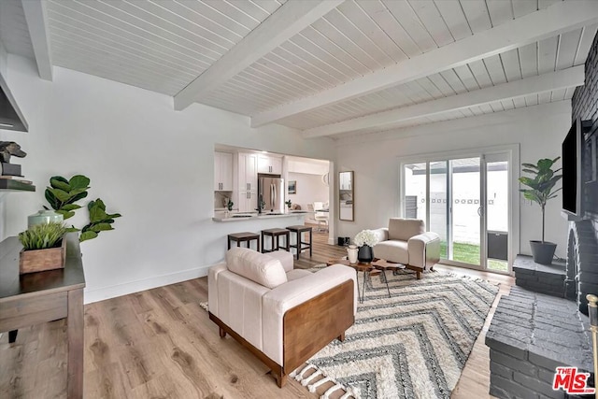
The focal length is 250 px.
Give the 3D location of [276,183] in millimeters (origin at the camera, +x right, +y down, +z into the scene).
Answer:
(-615, -426, 6598)

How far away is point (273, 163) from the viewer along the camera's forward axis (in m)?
6.71

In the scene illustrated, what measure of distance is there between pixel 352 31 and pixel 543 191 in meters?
3.36

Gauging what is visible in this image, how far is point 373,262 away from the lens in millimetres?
3035

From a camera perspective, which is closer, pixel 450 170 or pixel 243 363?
pixel 243 363

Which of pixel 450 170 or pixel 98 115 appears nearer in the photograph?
pixel 98 115

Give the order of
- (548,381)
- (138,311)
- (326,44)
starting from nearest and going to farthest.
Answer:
(548,381), (326,44), (138,311)

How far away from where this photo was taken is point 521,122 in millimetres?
3900

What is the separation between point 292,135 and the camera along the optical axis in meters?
5.27

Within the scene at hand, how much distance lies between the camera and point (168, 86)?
10.5 ft

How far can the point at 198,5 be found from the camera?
1811 mm

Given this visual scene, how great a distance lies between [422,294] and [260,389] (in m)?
2.37

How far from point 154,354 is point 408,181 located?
16.5ft

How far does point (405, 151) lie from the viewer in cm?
516

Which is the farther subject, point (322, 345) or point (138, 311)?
point (138, 311)

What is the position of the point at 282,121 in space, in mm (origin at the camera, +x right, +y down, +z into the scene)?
(-320, -1519, 4812)

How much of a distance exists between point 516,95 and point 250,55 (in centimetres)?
323

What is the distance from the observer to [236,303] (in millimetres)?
1891

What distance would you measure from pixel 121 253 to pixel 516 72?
5255 mm

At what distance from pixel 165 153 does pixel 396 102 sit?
11.5 feet

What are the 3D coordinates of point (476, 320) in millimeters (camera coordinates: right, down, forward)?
(1807, 1239, 2508)

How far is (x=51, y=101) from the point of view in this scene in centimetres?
270

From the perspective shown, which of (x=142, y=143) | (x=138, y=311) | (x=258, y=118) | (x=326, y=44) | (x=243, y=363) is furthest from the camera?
(x=258, y=118)
